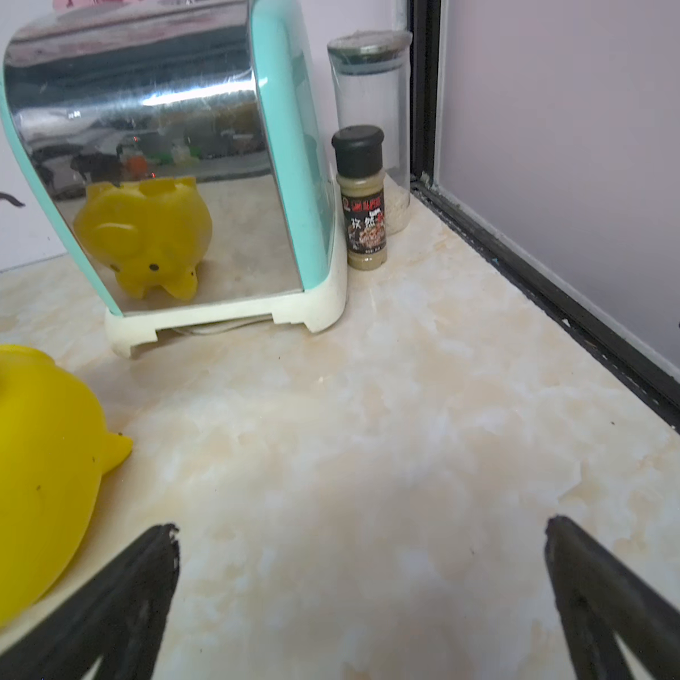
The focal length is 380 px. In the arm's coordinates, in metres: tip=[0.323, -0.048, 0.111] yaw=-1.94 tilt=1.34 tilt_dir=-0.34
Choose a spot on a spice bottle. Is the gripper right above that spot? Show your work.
Spice bottle: pixel (361, 201)
Going straight down, the gripper lands at: (388, 657)
Offset right in the picture: about -0.005 m
Offset up in the picture: about 0.264 m
Picture right, in the arm's axes = (cos(yaw), sin(yaw)) = (cos(-1.94), sin(-1.94)) = (-0.361, -0.933)
Picture up, in the arm's axes = (-sin(yaw), cos(yaw)) = (0.933, -0.361)
Move = offset right * picture right + offset up * picture up = -0.005 * (-0.361, -0.933) + 0.264 * (0.933, -0.361) = (0.248, -0.091) m
Target = tip + move = (0.323, -0.048) + (0.248, -0.091) = (0.571, -0.139) m
Length of the move = sqrt(0.248^2 + (-0.091)^2) = 0.264 m
Lined up (within 0.02 m)? 0.264 >= 0.02, so no
